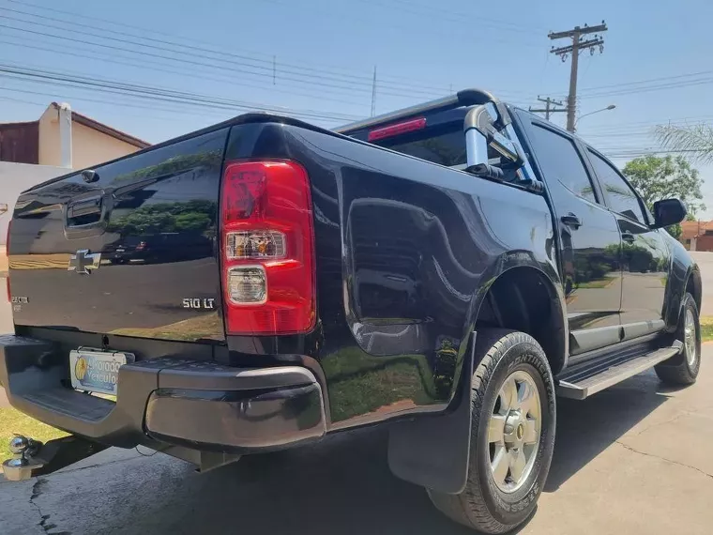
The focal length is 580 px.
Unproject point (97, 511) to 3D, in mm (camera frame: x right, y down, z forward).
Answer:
(-1319, 1238, 2930)

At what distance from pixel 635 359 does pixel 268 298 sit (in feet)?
11.2

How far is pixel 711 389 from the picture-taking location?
213 inches

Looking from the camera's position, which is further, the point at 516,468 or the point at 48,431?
the point at 48,431

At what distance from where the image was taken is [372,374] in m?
1.99

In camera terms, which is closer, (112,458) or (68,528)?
(68,528)

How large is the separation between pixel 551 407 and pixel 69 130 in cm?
2474

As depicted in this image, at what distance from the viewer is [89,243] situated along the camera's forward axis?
7.75 feet

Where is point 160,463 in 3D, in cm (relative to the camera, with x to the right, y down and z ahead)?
(-122, 122, 360)

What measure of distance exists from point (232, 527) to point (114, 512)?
2.17 ft

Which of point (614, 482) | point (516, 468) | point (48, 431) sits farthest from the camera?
point (48, 431)

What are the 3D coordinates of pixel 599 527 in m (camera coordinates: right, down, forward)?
(1.15, 1.23, 2.73)

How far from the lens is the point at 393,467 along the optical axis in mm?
2379

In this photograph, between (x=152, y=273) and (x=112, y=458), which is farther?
(x=112, y=458)

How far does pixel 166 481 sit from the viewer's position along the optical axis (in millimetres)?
3307

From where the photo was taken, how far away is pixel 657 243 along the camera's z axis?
4.71m

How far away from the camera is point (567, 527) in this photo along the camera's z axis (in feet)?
8.95

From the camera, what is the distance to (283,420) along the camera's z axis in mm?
1729

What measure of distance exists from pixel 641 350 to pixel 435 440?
3.13 metres

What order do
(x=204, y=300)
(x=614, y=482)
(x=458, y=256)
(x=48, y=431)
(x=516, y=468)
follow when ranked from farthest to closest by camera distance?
(x=48, y=431) → (x=614, y=482) → (x=516, y=468) → (x=458, y=256) → (x=204, y=300)

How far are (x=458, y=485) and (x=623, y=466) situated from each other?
1753 mm

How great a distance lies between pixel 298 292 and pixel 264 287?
0.11 metres

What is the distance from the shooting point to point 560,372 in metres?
3.36
